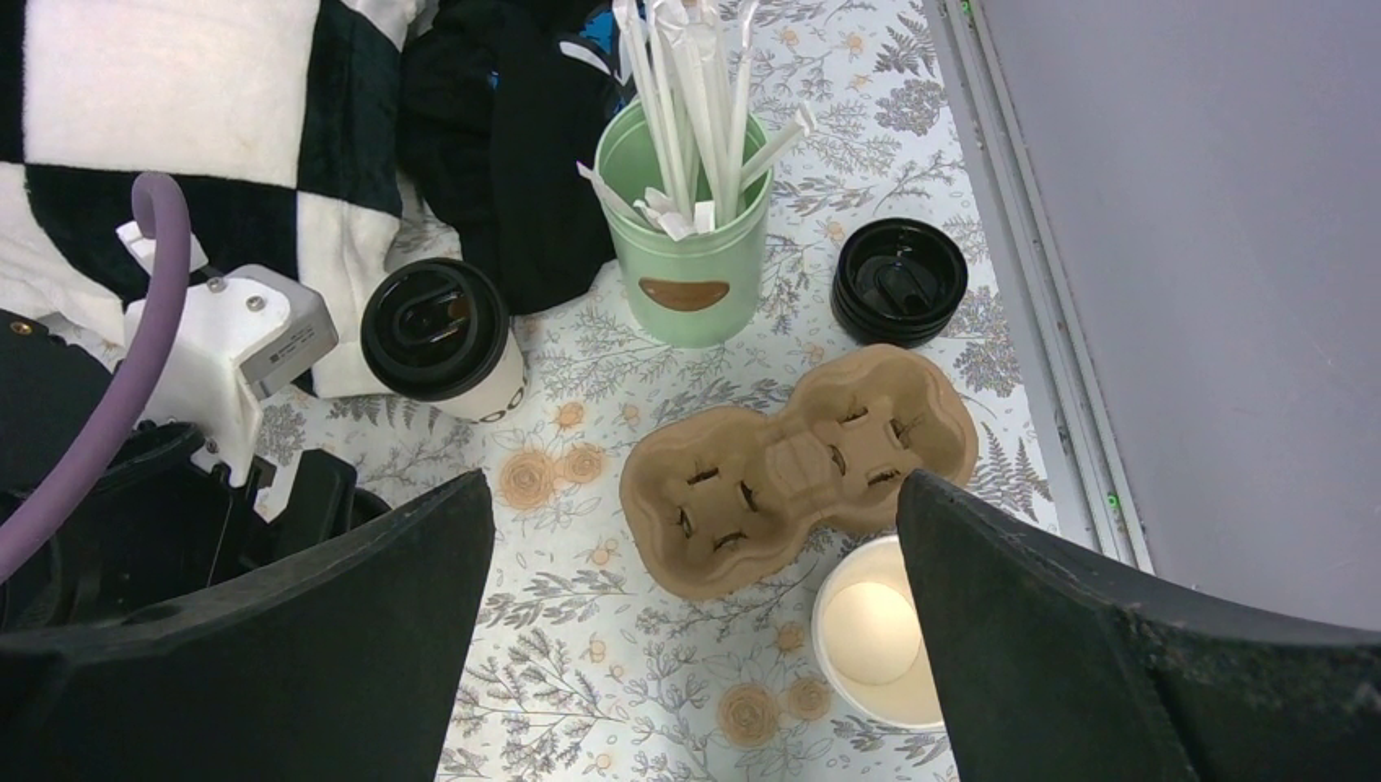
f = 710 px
In the real world, how wide is the black lid seen at 434,325? Round it. Answer: 8 cm
Quick one: depth of the black lid seen at 434,325? Round it. Answer: 42 cm
camera to the mint-green cup distance pls
Round it. Answer: 43 cm
